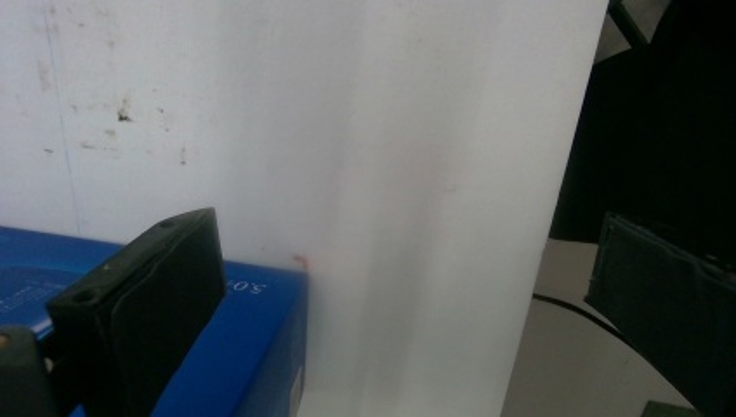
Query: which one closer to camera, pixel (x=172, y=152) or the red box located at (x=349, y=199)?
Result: I'd need a view that shows the red box, and this one doesn't.
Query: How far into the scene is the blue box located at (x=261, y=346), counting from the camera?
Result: That's 17.2 cm.
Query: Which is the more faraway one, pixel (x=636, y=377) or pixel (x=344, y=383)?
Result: Pixel (x=636, y=377) is further.
